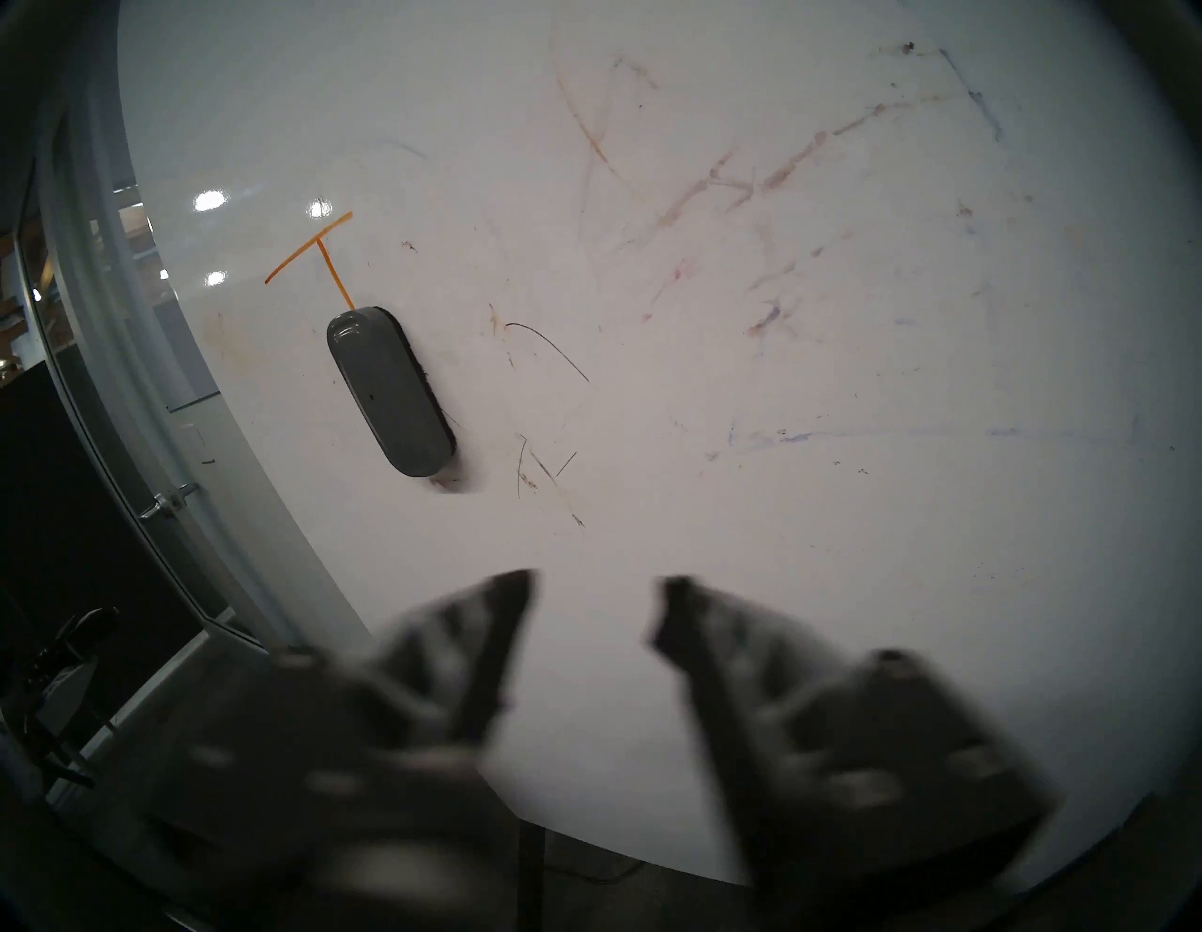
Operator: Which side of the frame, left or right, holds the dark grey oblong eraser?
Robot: Left
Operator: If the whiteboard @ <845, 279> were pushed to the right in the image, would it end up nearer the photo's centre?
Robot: No
